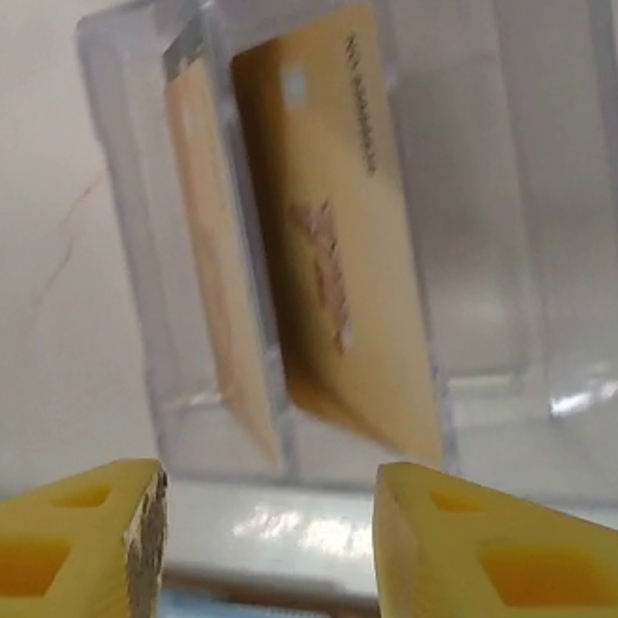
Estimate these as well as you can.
> Please estimate the fingertips' distance from the thin tan card at (310, 91).
8.1 centimetres.
